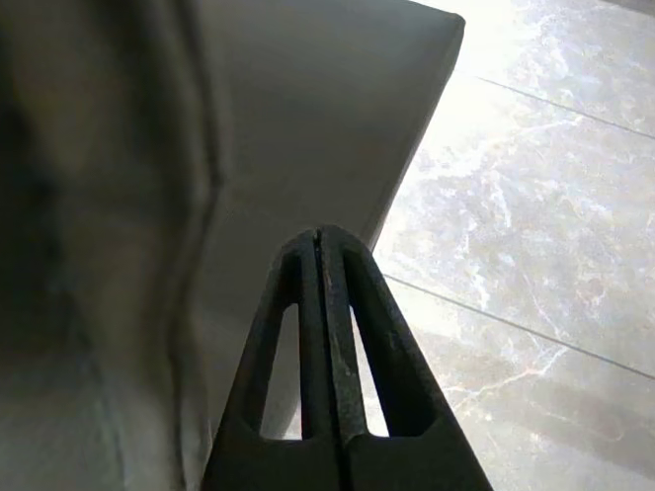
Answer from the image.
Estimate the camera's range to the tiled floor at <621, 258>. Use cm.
Approx. 115.6 centimetres
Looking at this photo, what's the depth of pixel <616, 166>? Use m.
Approx. 1.317 metres
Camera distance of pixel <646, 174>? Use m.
Approx. 1.320 metres
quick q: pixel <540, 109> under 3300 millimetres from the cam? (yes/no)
Yes
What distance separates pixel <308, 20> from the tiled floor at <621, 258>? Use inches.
Approx. 37.6 inches
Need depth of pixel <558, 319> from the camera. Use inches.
Approx. 40.9 inches
